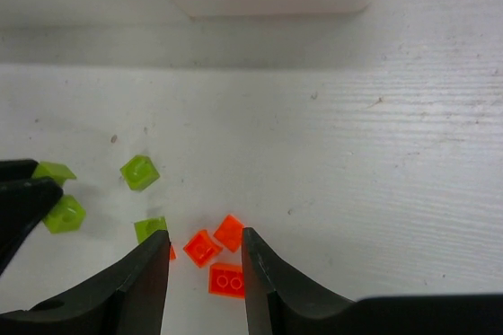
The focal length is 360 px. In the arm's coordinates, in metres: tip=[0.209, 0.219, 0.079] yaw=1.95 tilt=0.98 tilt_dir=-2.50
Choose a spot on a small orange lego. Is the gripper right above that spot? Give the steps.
Small orange lego: pixel (228, 234)
Where the gripper would land: (245, 229)
Offset right in the image ≈ -0.009 m
Offset up in the image ≈ -0.003 m
Image right, in the arm's axes = (cos(yaw), sin(yaw)) = (cos(1.95), sin(1.95)) = (-0.370, 0.929)
Image up, in the arm's axes = (-sin(yaw), cos(yaw)) = (-0.929, -0.370)
Move = offset right × image right + offset up × image up = -0.009 × (-0.370, 0.929) + (-0.003) × (-0.929, -0.370) = (0.006, -0.007) m
Target = tip + move = (0.209, 0.219) + (0.006, -0.007) = (0.215, 0.212) m
Length of the move = √(0.006² + (-0.007)²) = 0.009 m
Lined up (within 0.02 m)? 0.009 < 0.02, so yes
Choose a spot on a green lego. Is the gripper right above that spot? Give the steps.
Green lego: pixel (140, 173)
Where the gripper would land: (245, 229)
Offset right in the image ≈ -0.062 m
Offset up in the image ≈ 0.034 m
Image right, in the arm's axes = (cos(yaw), sin(yaw)) = (cos(1.95), sin(1.95)) = (-0.370, 0.929)
Image up, in the arm's axes = (-sin(yaw), cos(yaw)) = (-0.929, -0.370)
Move = offset right × image right + offset up × image up = -0.062 × (-0.370, 0.929) + 0.034 × (-0.929, -0.370) = (-0.009, -0.070) m
Target = tip + move = (0.209, 0.219) + (-0.009, -0.070) = (0.200, 0.149) m
Length of the move = √((-0.009)² + (-0.070)²) = 0.071 m
Lined up (within 0.02 m)? 0.071 ≥ 0.02, so no
